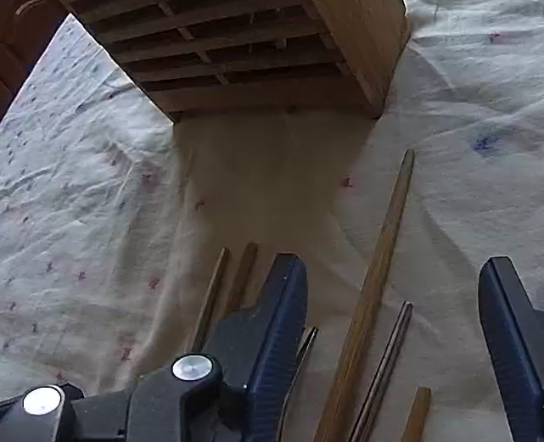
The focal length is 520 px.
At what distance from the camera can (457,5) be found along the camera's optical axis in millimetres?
232

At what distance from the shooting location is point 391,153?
208mm

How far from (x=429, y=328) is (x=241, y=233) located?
0.096 m

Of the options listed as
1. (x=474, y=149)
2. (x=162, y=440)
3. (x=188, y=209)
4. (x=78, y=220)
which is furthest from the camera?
(x=78, y=220)

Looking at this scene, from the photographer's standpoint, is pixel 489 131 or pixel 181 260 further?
pixel 181 260

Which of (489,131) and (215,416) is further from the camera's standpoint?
(489,131)

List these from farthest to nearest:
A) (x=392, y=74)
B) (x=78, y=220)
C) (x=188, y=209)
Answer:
(x=78, y=220) > (x=188, y=209) > (x=392, y=74)

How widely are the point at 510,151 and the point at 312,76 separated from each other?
90mm

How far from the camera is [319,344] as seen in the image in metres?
0.182

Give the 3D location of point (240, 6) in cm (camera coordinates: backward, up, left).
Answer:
(-19.5, 8.3, 1.5)

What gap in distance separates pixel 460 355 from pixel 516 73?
119 millimetres

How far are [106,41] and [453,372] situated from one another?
0.230 metres

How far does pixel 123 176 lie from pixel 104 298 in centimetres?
7.9

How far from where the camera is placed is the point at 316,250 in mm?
203

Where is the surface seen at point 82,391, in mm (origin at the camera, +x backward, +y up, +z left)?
(-232, -83, 93)

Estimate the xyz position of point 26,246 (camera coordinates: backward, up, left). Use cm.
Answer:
(-32.8, -2.3, 16.7)

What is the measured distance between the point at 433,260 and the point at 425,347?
0.104 ft

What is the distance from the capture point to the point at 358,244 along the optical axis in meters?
0.194

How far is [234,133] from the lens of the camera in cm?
26.9

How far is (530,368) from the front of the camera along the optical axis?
78 millimetres

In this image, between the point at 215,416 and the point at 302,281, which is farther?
the point at 302,281

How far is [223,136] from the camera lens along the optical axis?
271 mm

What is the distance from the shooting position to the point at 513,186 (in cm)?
17.0
